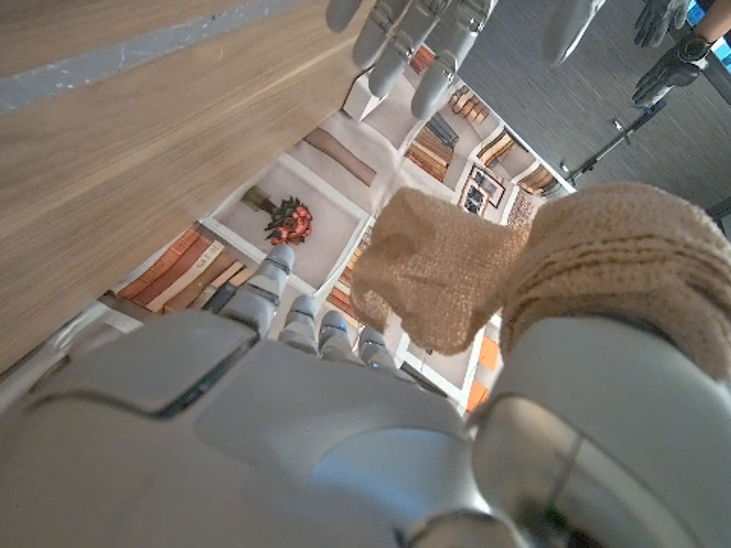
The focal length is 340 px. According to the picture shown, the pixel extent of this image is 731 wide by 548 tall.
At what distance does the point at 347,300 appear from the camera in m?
0.554

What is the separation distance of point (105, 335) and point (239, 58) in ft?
1.021

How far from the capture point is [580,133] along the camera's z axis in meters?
1.678

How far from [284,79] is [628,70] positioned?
1742 mm

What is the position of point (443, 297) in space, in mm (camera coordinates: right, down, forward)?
(29, 8, 122)

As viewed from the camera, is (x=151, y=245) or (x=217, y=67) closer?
(x=217, y=67)

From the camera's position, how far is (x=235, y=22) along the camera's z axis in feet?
1.032

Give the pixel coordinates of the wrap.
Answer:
(564, 274)

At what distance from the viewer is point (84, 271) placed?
0.362 m

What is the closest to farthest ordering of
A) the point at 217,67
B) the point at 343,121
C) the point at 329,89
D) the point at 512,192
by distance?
the point at 217,67 → the point at 329,89 → the point at 343,121 → the point at 512,192

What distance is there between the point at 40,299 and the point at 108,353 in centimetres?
36.7

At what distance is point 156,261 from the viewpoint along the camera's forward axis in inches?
18.19

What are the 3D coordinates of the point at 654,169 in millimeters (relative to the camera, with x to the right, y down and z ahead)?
(1402, -466, 1560)

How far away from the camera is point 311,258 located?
561mm

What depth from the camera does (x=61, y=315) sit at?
1.231 ft

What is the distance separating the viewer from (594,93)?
5.143 feet

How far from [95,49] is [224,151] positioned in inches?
8.62

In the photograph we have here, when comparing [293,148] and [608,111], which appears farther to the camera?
[608,111]
